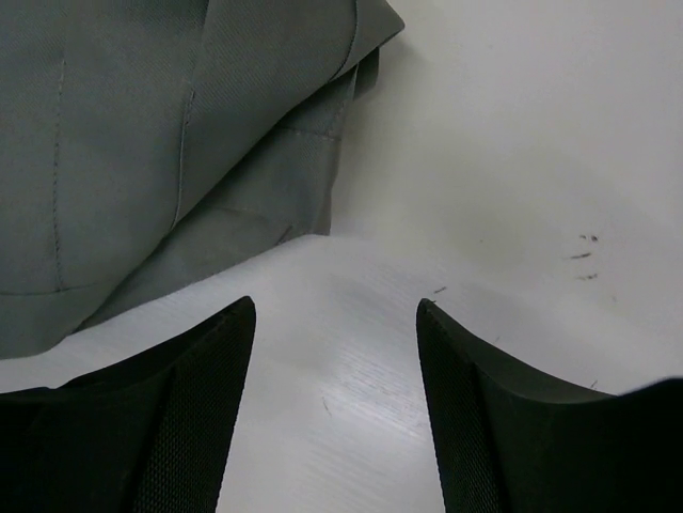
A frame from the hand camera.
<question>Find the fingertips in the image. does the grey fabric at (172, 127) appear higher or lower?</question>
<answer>higher</answer>
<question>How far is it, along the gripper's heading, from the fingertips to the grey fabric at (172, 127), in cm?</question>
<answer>4.3 centimeters</answer>
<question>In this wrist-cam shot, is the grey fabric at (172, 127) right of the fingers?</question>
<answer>no</answer>
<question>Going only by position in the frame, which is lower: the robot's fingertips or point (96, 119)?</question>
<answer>the robot's fingertips</answer>
